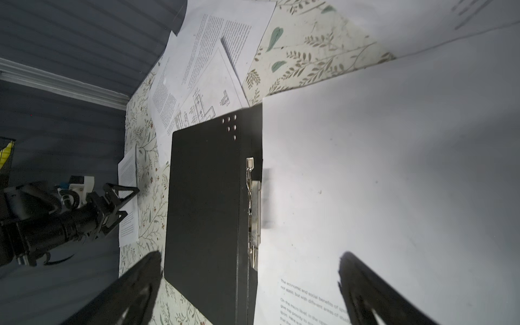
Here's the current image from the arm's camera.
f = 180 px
<question>If the gripper visits the black folder at <210, 271> and then comes home, is the outward part of the trip rightward as seen from the wrist camera?</question>
<answer>no</answer>
<question>Suppose the gripper picks items starting from the bottom of the frame and working up. Which of the metal clip at <253, 184> or the black folder at <210, 271> does it pick first?</question>
<answer>the black folder</answer>
